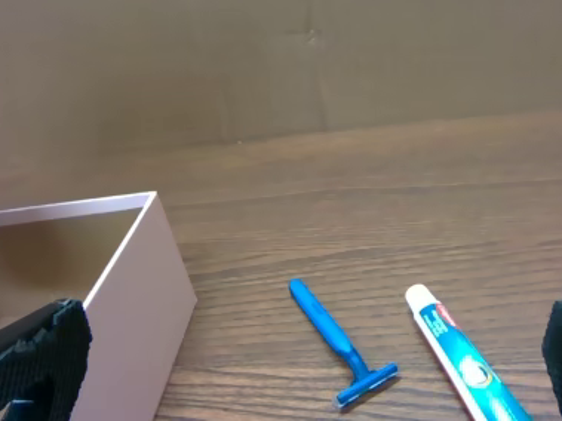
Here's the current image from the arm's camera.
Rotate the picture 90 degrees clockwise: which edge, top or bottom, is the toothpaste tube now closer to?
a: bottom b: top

a

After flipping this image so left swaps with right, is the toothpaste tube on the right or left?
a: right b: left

b

